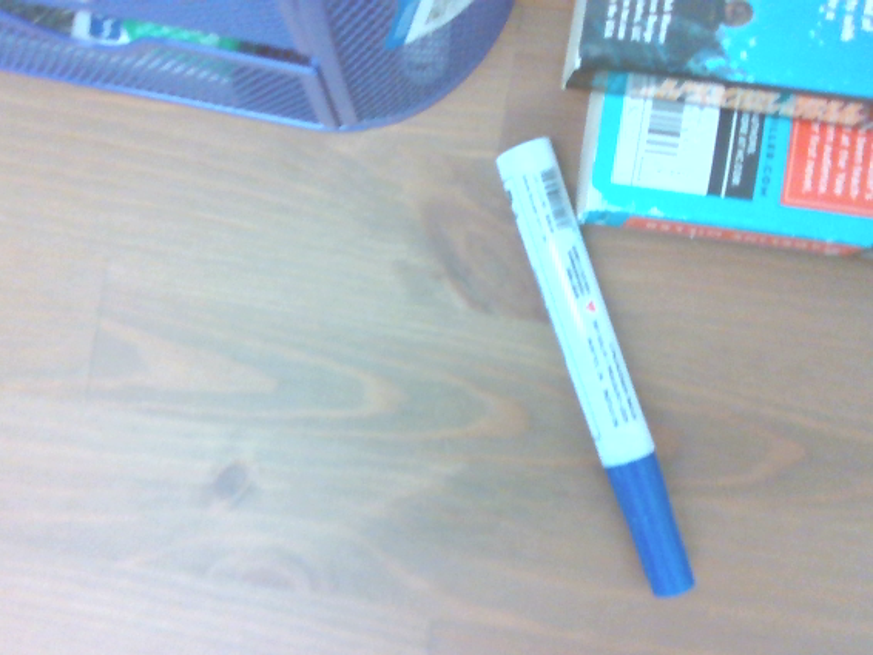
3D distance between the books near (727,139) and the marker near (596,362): 0.071 m
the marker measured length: 0.139 m
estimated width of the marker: 0.016 m
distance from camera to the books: 0.258 m
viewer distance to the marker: 0.271 m
